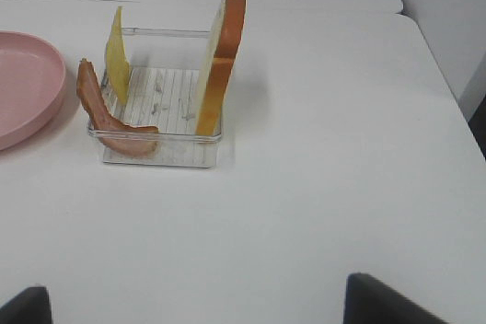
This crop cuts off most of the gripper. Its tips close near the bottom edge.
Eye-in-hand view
Question: Which horizontal and vertical shift centers the end effector on the bread at pixel column 226, row 27? In mm, please. No need to be exact.
Answer: Right: 39 mm, then up: 63 mm.

Question: how much further forward from the jaw tips to the bread at pixel column 226, row 27
In mm, please. No need to be exact.
Answer: About 346 mm.

